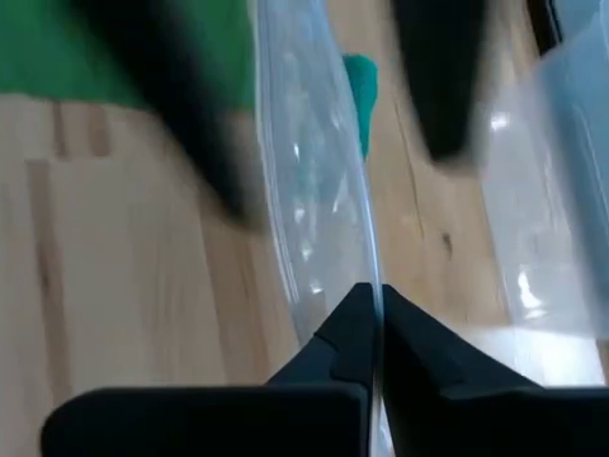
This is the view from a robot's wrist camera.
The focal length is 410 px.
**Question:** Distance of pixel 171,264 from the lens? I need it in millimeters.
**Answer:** 253 mm.

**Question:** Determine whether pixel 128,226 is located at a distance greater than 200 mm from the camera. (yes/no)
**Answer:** Yes.

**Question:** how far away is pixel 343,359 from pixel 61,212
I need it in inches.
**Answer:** 8.7 in.

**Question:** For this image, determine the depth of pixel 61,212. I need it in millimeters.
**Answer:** 235 mm.

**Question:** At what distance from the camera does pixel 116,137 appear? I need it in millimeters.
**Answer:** 253 mm.

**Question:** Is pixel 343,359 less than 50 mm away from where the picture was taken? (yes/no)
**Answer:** No.

